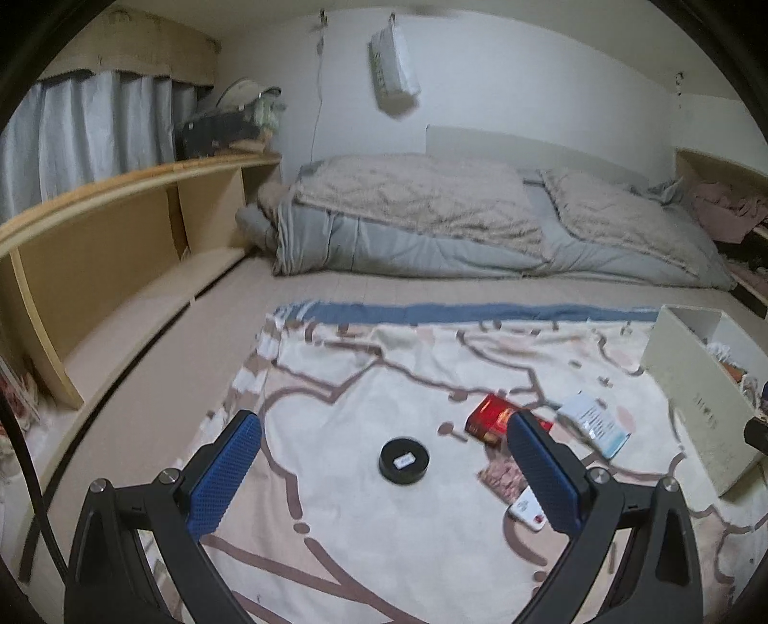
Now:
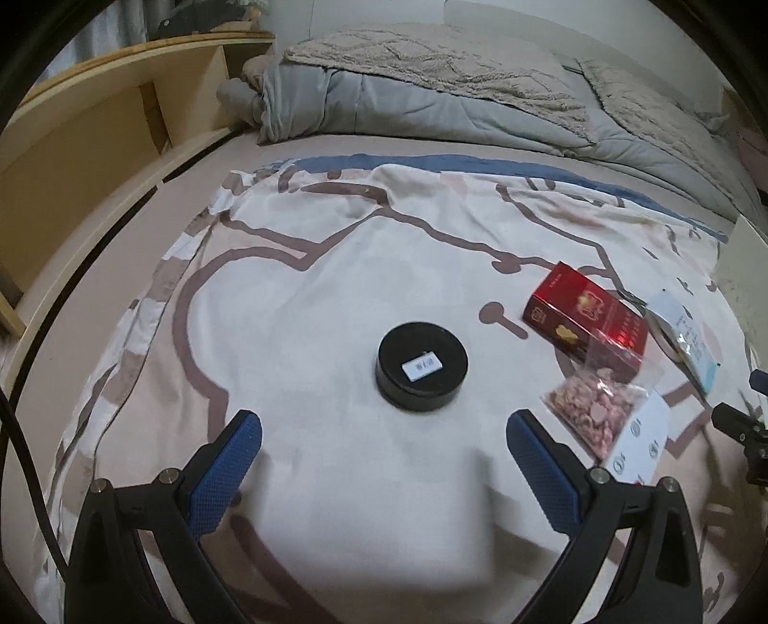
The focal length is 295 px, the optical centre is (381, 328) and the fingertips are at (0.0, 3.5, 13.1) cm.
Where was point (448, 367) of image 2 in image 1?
[419, 460]
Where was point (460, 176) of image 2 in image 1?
[431, 330]
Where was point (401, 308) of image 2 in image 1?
[392, 429]
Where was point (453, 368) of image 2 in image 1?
[422, 460]
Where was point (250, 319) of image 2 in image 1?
[302, 434]
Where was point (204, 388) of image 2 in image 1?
[281, 473]
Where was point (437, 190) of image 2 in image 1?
[414, 343]
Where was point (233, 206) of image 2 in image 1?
[276, 351]
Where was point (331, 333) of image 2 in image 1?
[353, 443]
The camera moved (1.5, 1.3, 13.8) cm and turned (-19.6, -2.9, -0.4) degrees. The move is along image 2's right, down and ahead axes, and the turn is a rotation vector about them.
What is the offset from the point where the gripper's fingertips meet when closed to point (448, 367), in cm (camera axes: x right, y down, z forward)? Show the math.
Same point in image 1: (419, 460)
Lens distortion: too large to triangulate
Estimated depth ≈ 14.5 cm
Right of the camera = (x - centre x) * depth / focal length = (448 - 381) * 14.5 / 295 = 3.3 cm
Down from the camera = (y - centre y) * depth / focal length = (367 - 328) * 14.5 / 295 = 1.9 cm
From the fingertips = (right, down, depth) - fingertips = (3.3, 1.9, 14.5) - (0.0, 3.5, 13.1) = (3.3, -1.6, 1.4) cm
Would closing now pinch that exact spot? no
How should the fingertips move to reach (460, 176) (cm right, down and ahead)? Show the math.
Same point in image 1: (431, 330)
Lens distortion: too large to triangulate
Estimated depth ≈ 26.8 cm
Right of the camera ≈ 8.2 cm
Down from the camera ≈ -15.7 cm
From the fingertips = (right, down, depth) - fingertips = (8.2, -15.7, 26.8) - (0.0, 3.5, 13.1) = (8.2, -19.2, 13.7) cm
Would closing now pinch that exact spot? no
